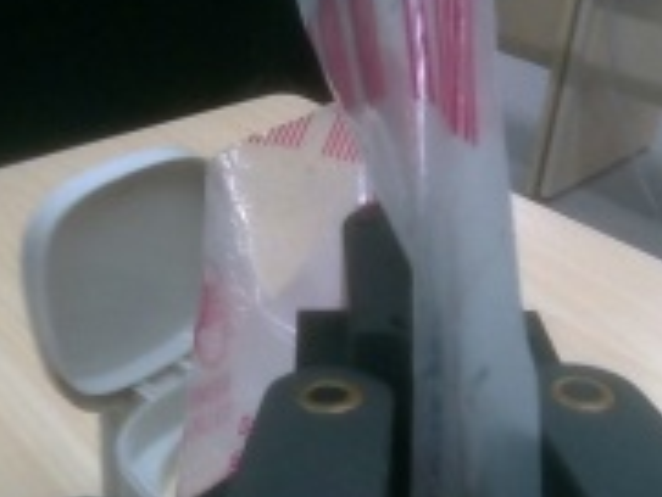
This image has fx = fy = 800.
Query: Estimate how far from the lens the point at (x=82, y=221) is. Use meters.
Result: 0.226m
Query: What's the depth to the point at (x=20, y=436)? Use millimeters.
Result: 378mm
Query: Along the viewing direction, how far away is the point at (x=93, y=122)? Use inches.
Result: 40.6in
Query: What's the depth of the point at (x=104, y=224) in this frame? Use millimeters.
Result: 234mm
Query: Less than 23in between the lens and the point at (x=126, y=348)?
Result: yes
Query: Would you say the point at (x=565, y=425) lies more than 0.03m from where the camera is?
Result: yes
